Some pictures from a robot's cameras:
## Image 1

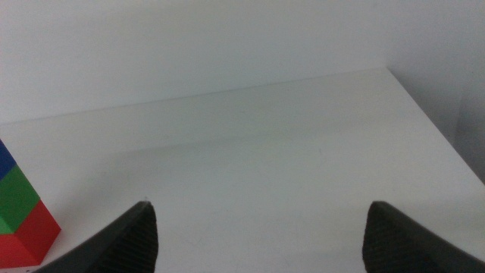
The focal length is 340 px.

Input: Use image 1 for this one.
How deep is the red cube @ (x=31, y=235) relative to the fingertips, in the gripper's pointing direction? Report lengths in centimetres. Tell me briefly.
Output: 19.9 cm along the approach axis.
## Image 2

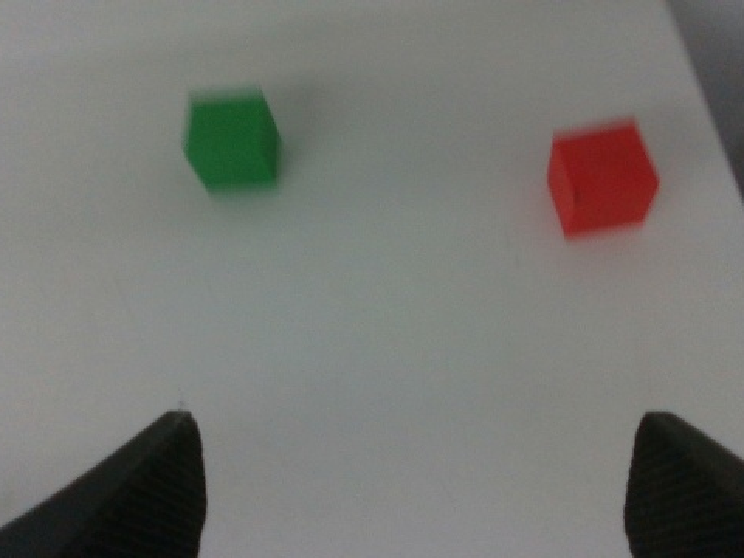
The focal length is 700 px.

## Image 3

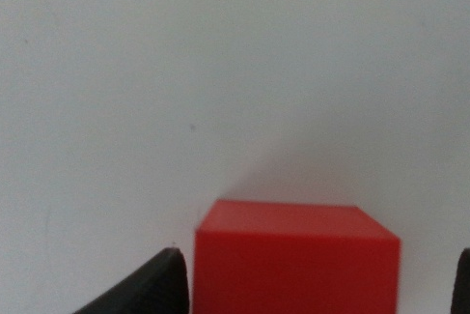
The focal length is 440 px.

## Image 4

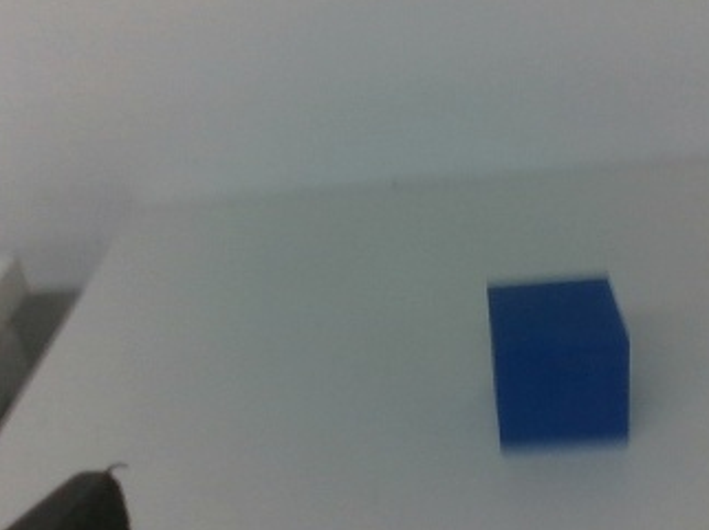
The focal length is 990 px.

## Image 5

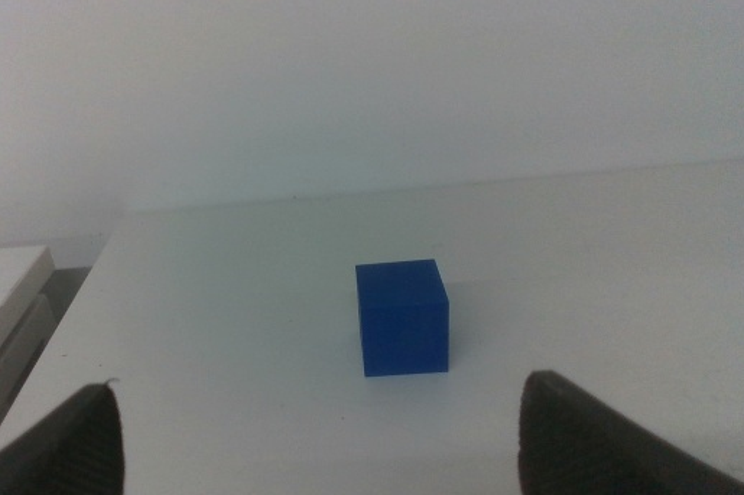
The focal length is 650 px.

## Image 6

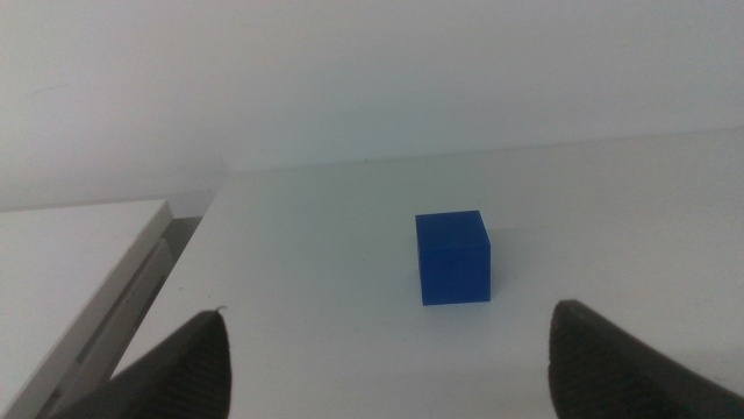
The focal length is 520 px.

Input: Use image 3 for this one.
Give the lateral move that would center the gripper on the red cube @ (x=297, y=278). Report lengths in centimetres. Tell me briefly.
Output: Just about 0.5 cm left.
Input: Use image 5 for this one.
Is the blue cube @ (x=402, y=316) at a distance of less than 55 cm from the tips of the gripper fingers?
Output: yes
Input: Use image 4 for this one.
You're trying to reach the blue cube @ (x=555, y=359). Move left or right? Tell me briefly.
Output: Right, as far as I can tell.
